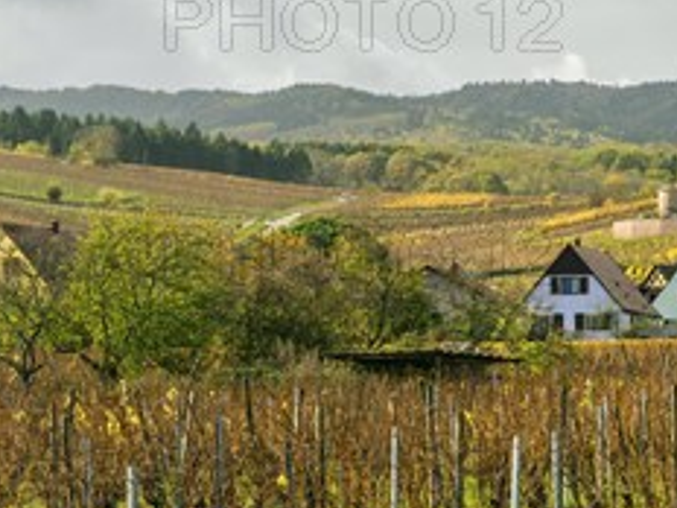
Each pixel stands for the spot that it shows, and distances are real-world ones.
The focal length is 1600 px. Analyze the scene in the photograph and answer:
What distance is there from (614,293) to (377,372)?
119 ft

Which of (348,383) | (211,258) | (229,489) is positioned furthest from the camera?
(211,258)

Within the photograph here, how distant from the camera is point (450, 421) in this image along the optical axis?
19.2m

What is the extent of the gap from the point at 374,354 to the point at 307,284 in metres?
6.62

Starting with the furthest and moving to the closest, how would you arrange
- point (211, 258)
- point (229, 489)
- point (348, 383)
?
point (211, 258) → point (348, 383) → point (229, 489)

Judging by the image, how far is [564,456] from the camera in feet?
60.7

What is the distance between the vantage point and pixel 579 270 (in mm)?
70969

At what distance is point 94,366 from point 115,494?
20.7 meters

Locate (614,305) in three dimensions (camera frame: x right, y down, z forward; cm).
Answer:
(1218, 225, 7017)

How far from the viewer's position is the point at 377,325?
45.6 m

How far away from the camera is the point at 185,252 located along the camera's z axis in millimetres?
39930

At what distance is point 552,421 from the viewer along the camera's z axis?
19.4 meters

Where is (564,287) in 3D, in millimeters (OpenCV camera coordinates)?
(10044, 1486, 70730)

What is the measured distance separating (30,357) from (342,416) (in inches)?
802

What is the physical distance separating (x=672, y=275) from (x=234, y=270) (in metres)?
36.5

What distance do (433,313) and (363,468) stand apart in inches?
1299

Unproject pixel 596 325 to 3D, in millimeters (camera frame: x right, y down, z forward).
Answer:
(11354, 3137, 69874)

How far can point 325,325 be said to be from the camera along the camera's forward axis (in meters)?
43.5

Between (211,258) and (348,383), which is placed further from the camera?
(211,258)

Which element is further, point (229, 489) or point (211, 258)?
point (211, 258)

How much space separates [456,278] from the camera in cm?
5627

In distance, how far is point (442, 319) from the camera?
49.3 meters
